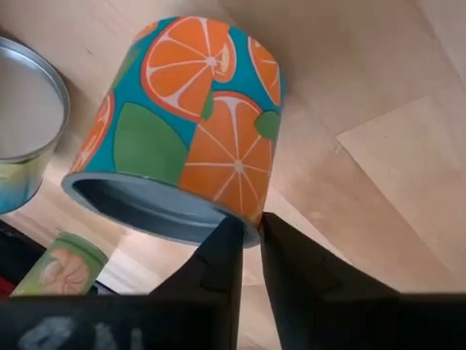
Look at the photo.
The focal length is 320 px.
so is the orange-print can @ x=171, y=171 left of the tool tip or what
True or false? true
The orange-print can @ x=171, y=171: how far above or below the gripper axis, as the wrist camera sees it? A rough figure will do. 1 in up
How far from the camera would you say the orange-print can @ x=171, y=171 is? A rough figure will do. 3 in
